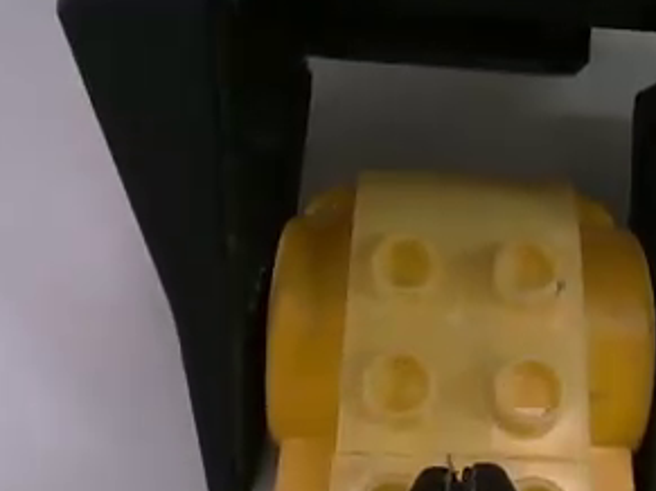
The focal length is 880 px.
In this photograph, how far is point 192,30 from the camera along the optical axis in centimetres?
10.3

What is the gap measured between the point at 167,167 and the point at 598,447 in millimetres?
69

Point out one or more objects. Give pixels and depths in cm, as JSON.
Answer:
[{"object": "car", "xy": [461, 329], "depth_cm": 11.5}]

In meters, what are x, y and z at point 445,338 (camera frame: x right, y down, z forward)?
(0.015, 0.012, 0.114)

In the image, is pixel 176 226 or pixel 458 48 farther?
pixel 458 48

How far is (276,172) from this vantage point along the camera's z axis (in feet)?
0.434

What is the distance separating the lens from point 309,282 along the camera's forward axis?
0.122 m

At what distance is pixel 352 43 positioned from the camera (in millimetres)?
146

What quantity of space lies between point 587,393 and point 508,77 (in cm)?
8.5

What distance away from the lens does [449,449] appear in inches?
4.33

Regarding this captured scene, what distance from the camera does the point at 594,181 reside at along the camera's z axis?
166 millimetres

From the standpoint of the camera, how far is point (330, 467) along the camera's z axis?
12.3 centimetres

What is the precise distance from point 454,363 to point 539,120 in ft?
0.250

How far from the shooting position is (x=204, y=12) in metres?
0.103

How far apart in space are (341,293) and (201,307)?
0.019 m

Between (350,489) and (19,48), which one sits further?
(19,48)

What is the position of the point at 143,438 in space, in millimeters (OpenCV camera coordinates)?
(-30, 31, 151)

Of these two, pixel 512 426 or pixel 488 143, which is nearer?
pixel 512 426
